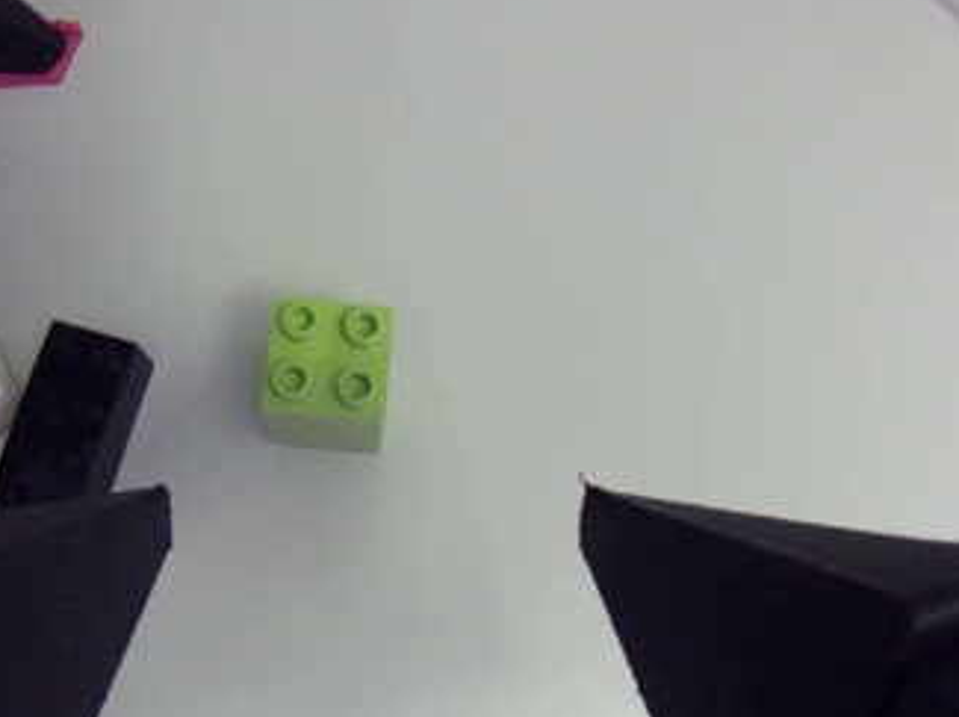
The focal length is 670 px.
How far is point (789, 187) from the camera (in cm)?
24.4
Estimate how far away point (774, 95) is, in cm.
26.4
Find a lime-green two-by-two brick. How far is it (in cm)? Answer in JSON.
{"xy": [331, 379], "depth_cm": 16.7}
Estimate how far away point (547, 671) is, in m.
0.176
